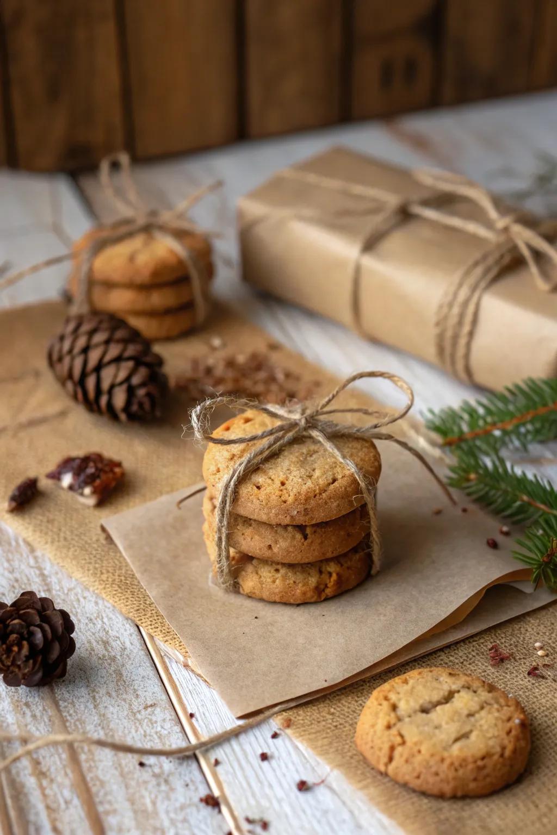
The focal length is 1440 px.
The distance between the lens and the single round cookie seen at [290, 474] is 19 in.
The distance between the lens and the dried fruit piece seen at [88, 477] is 22 in.
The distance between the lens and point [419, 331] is 25 in.
